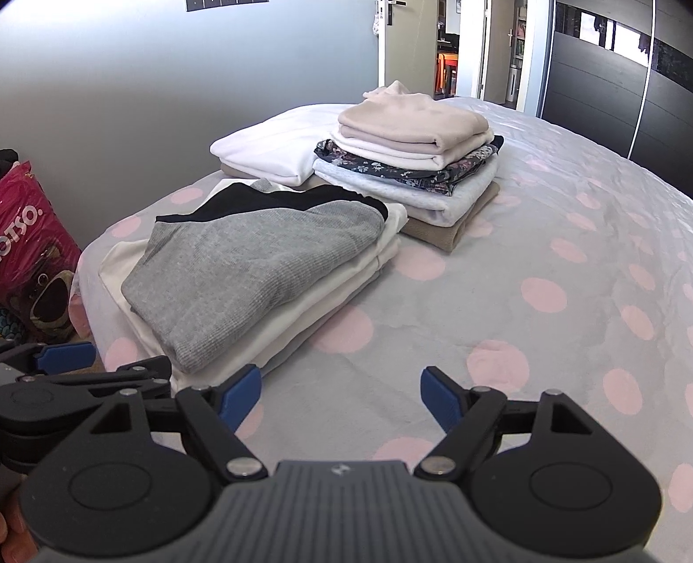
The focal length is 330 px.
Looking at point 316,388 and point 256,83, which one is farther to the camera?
point 256,83

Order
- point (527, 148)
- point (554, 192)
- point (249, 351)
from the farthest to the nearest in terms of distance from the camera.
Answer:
point (527, 148), point (554, 192), point (249, 351)

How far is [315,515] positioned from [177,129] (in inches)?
63.11

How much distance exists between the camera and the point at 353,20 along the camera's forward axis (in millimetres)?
1536

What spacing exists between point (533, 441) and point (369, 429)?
25.3cm

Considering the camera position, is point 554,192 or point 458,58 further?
point 458,58

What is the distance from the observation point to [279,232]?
0.343m

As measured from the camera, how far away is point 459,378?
0.323 metres

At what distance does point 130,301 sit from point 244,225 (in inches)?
5.97

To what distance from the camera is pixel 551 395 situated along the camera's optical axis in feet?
0.263

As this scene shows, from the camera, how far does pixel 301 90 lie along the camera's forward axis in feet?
5.294

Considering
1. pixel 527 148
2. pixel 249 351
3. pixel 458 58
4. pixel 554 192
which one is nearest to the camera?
pixel 249 351

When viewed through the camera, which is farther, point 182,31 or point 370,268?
point 182,31

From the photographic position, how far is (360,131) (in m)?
0.455

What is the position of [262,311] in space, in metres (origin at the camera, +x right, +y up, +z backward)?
(-0.071, -0.025, -0.271)

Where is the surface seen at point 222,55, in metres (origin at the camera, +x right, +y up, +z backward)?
(-0.570, 1.063, -1.196)

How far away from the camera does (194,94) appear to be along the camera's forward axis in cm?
121.7

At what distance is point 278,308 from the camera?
29.3 cm

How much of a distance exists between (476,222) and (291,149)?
0.355m

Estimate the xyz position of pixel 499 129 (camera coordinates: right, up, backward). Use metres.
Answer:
(0.540, 0.539, -0.987)

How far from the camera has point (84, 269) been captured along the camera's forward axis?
1.639 feet

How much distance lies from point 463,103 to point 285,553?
159.7cm
